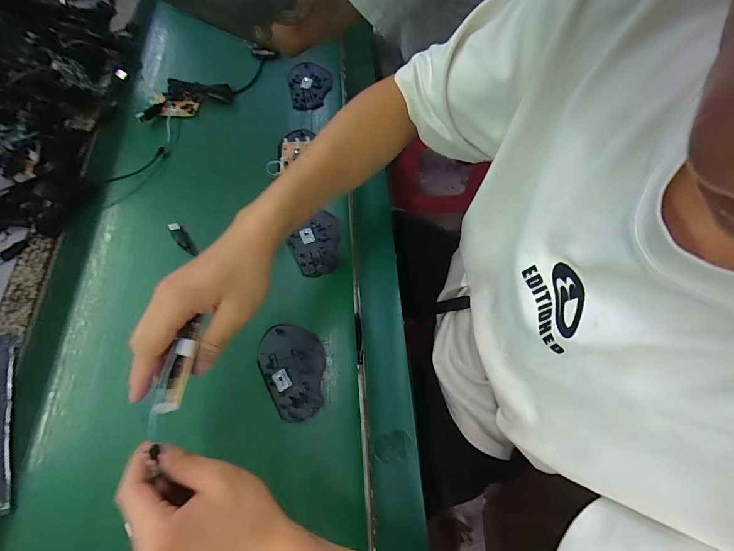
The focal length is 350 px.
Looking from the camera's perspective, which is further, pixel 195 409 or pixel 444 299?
pixel 444 299

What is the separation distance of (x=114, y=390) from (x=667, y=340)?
535 mm

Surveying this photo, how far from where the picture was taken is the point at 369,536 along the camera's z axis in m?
0.35

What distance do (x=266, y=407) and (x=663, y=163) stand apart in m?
0.40

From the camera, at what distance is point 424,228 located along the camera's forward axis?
0.73 meters

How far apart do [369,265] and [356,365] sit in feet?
0.44

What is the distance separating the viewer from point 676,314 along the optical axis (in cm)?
19.0

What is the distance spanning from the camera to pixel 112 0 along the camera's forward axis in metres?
0.81

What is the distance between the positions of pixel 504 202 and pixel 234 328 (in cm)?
26.8

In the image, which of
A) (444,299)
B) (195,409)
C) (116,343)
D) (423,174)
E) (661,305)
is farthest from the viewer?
(423,174)

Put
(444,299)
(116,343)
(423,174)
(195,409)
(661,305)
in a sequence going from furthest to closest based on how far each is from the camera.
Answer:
1. (423,174)
2. (444,299)
3. (116,343)
4. (195,409)
5. (661,305)

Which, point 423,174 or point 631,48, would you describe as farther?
point 423,174

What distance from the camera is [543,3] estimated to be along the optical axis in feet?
0.80

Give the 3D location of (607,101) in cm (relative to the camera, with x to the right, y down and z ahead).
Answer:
(14.9, -10.8, 21.9)

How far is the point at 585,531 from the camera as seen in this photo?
26.7 centimetres

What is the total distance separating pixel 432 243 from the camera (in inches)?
28.81

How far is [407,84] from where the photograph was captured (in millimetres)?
358

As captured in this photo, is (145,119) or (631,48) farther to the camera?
(145,119)

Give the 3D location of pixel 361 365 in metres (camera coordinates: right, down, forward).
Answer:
(-0.006, 0.106, 0.415)

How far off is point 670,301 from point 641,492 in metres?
0.13

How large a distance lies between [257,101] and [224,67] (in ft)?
0.57

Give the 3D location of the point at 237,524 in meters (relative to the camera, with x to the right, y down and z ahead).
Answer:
(-0.093, 0.178, 0.252)

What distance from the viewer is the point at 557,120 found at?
0.837 feet
